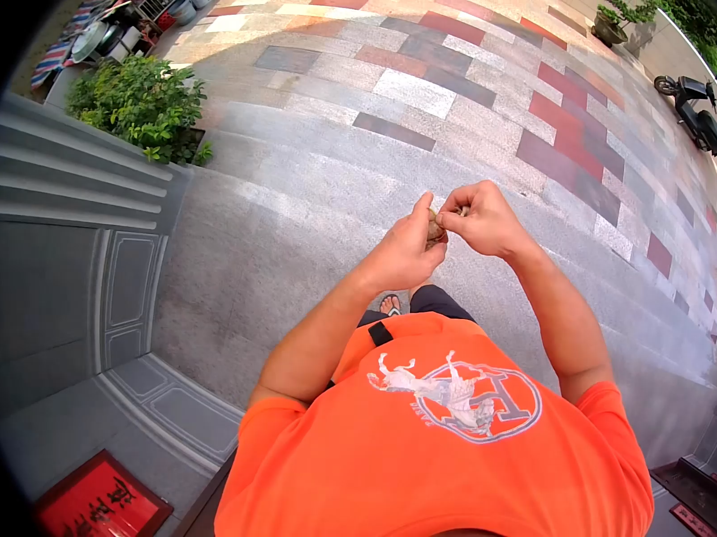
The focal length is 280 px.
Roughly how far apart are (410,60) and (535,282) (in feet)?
7.463

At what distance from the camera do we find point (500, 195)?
28.9cm

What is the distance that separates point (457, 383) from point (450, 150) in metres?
1.777

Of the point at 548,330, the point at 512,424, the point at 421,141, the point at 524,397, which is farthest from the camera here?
the point at 421,141

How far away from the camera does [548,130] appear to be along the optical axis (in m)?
1.618

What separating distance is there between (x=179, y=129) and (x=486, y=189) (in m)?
2.052

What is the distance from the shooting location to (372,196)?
150.6cm

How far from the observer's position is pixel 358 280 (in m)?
0.323

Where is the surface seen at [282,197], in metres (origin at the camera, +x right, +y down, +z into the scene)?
(-0.421, -0.386, 1.441)

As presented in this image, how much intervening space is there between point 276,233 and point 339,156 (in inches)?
23.87

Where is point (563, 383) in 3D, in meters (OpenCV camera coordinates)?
(0.300, 0.172, 0.298)

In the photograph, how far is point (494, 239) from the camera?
291mm

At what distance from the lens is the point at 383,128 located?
5.765 feet

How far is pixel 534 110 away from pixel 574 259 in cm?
127.1

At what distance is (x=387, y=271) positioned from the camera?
0.314 m

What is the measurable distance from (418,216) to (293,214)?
3.971ft

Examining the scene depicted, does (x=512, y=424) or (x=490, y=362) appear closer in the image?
(x=512, y=424)

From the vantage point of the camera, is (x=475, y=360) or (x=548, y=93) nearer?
(x=475, y=360)

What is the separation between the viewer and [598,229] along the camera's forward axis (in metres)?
1.606

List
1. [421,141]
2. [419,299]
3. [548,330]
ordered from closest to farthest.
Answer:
[548,330] < [419,299] < [421,141]

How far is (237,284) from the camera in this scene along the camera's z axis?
144.9 centimetres

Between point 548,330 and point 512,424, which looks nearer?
point 512,424

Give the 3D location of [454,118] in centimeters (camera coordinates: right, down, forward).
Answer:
(67.8, -111.1, 172.2)
